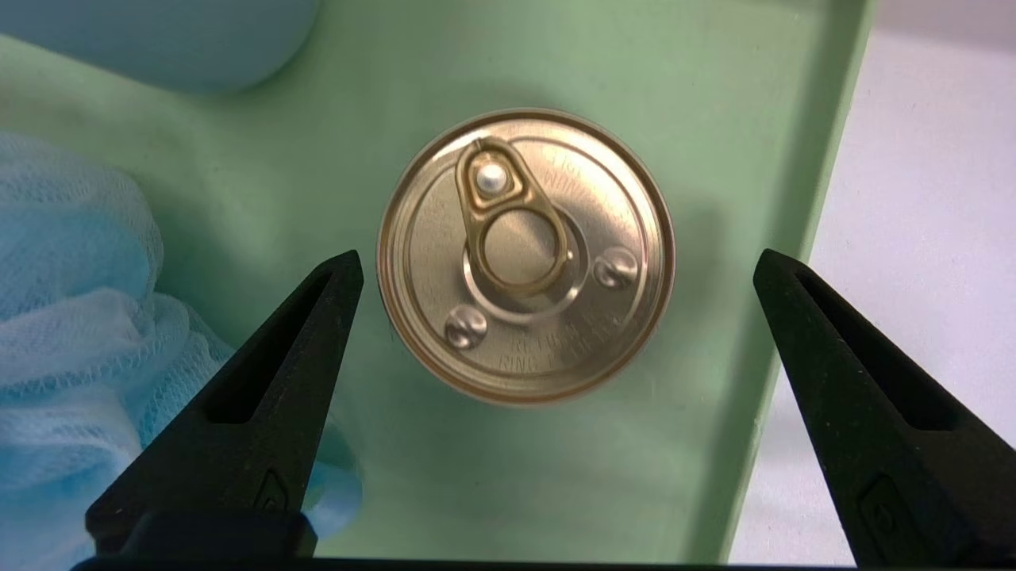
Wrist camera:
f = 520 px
Query: Tell me the distance from the camera to the small squat round tin can located at (527, 239). [metres] A rough figure will do.
Result: 0.12
Query: What's the minimum gripper opening that fits around the small squat round tin can located at (527, 239) (metres)? A rough figure will do.
Result: 0.07
